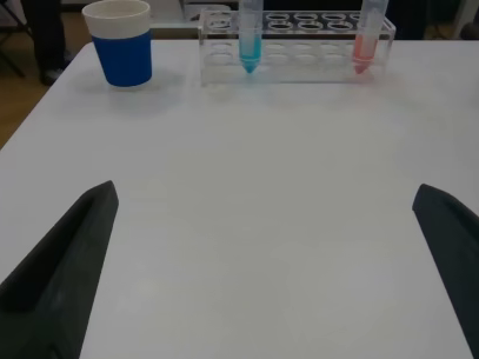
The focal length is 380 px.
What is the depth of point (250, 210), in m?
0.321
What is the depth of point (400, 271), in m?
0.274
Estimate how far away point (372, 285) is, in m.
0.265
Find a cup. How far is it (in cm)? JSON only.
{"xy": [118, 18], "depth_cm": 41.1}
